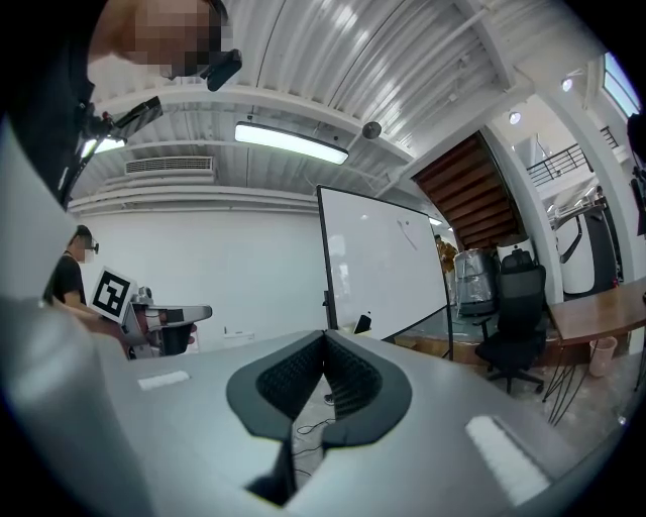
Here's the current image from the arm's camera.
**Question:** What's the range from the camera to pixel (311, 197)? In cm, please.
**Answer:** The depth is 233.5 cm.

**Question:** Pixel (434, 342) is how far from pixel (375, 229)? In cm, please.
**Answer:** It comes to 181.5 cm.

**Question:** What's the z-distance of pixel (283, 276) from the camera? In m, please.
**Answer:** That's 2.430 m.

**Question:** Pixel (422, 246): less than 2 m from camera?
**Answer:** yes

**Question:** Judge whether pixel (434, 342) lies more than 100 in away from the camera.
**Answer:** no

